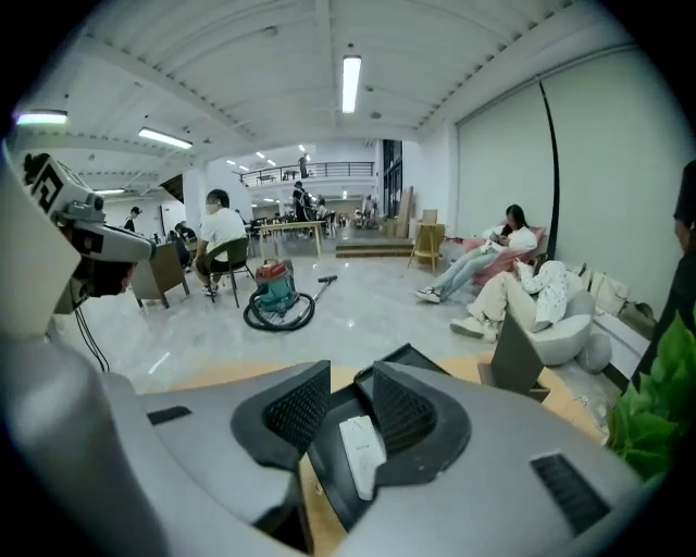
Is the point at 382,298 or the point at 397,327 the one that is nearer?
the point at 397,327

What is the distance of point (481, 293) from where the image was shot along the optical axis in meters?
1.146

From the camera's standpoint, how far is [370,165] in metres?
5.924

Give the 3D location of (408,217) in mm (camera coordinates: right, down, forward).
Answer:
(1443, -1594, 3809)

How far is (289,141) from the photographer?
9.673 ft

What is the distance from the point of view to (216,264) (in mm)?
1393

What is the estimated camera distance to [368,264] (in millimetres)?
2801

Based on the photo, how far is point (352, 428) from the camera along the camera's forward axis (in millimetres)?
211

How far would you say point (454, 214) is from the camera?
2.555 metres

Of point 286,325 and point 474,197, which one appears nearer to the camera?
point 286,325

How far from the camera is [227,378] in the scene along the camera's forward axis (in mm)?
308

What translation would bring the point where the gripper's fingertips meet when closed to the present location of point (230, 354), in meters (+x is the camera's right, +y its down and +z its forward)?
(-0.825, 0.452, 0.836)

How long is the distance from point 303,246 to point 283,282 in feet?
8.883

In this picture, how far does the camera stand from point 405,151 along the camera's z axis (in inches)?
151.11

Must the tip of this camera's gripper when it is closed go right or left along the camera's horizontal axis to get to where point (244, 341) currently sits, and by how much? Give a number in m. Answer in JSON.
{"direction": "left", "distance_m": 0.789}

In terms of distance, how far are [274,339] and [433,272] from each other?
229.0 centimetres

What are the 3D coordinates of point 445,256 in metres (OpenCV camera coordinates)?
(1.527, -0.403, 2.417)

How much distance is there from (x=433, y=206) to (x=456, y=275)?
89.10 inches

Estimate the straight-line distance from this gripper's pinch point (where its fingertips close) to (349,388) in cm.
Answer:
19.7

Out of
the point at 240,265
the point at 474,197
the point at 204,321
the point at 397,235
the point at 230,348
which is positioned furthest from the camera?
the point at 397,235

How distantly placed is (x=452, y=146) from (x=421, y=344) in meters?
3.252

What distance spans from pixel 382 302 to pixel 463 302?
0.862 metres

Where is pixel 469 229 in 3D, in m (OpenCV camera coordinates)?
(1.948, -0.857, 2.291)

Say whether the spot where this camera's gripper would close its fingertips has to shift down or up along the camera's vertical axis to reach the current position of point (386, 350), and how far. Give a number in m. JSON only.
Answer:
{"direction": "down", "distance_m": 0.395}

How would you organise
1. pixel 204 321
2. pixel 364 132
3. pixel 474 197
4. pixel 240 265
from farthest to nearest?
1. pixel 364 132
2. pixel 474 197
3. pixel 240 265
4. pixel 204 321

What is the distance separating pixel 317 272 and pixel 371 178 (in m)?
5.551

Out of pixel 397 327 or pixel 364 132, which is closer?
pixel 397 327
